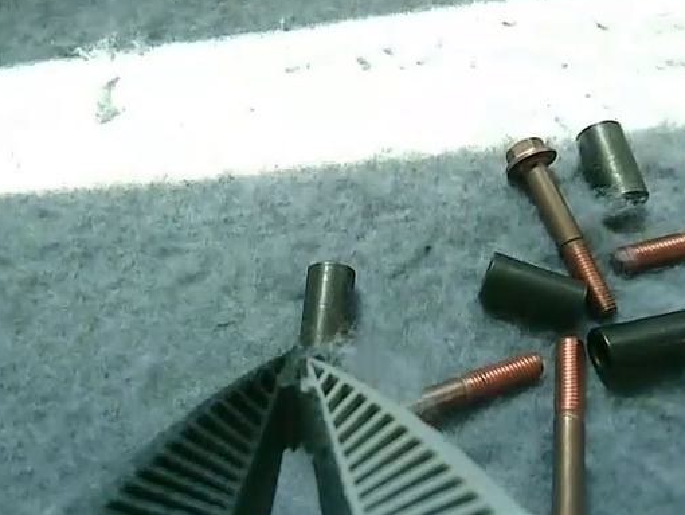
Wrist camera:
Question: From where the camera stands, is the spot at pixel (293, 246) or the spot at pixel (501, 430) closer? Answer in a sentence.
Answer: It's the spot at pixel (501, 430).

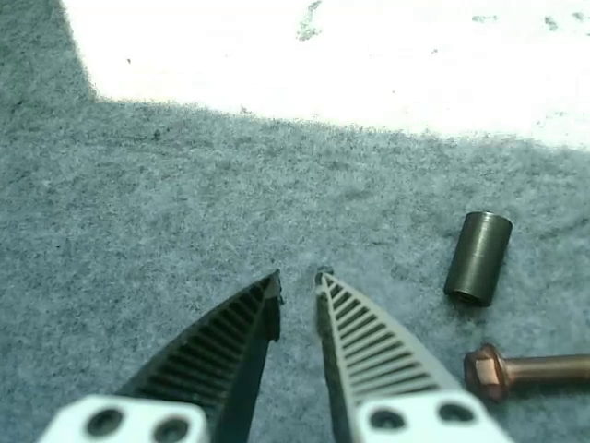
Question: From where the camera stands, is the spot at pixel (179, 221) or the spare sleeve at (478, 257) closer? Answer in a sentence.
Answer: It's the spare sleeve at (478, 257).

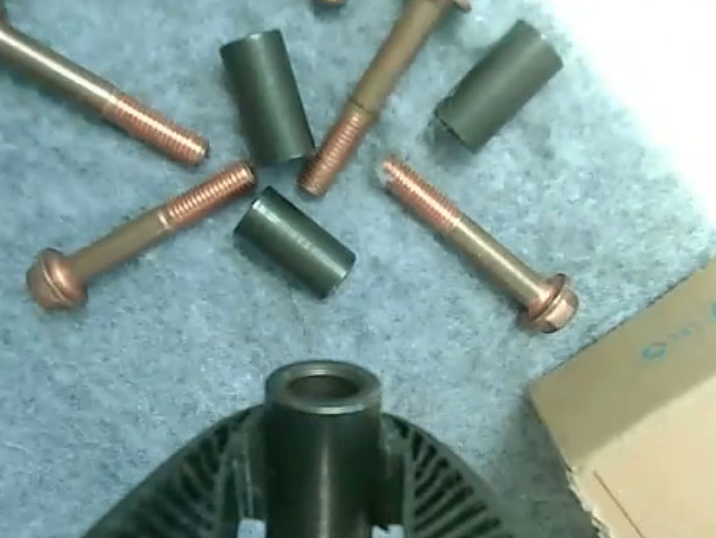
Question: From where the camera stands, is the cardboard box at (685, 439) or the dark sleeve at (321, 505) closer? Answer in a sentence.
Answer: It's the dark sleeve.

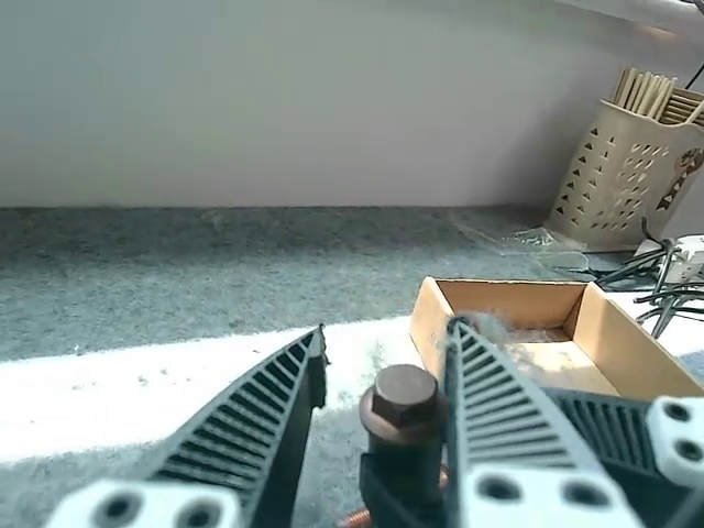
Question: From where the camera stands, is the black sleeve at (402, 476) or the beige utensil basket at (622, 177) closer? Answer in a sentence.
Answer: It's the black sleeve.

